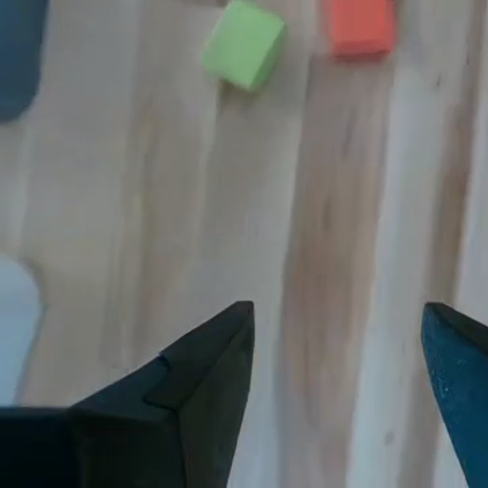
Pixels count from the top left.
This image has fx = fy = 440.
1. quick check: the red block at pixel (358, 25) left or right of the tool tip
right
2. What's the depth to the red block at pixel (358, 25) in cm? Just the number.
21.1
3. Sideways adjustment for the green block at pixel (244, 44) in cm? Just the number. Count right as positive.
-4.0
4. Project the fingertip-to-green block at pixel (244, 44) vector onto the approach axis: how long is it in cm? Just the number.
13.2
